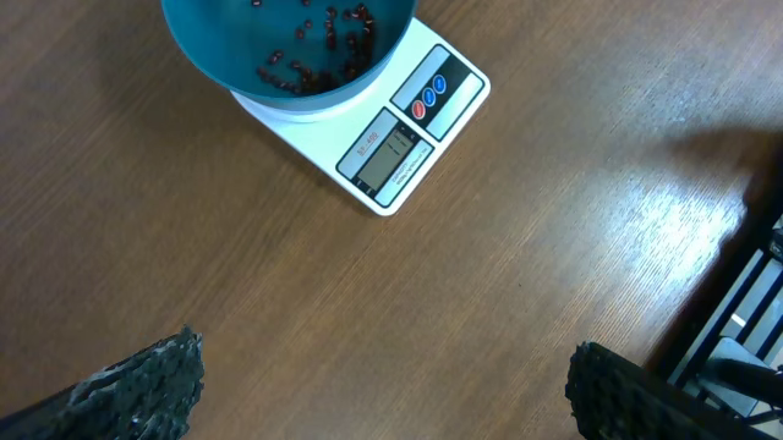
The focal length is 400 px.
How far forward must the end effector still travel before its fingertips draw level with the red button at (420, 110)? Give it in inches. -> 10.7 inches
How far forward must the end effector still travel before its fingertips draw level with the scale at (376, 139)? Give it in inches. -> 10.1 inches
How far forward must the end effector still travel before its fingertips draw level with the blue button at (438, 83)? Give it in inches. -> 11.2 inches
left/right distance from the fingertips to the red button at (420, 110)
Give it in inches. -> 0.9 inches right
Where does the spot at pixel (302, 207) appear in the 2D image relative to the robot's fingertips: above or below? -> Above
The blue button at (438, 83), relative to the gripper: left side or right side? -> Right
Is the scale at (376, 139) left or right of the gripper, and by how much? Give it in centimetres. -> 1.3 centimetres left
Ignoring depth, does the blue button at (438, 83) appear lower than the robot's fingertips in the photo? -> No
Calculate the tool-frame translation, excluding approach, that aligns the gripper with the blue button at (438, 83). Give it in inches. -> 1.6 inches right, then 1.1 inches up
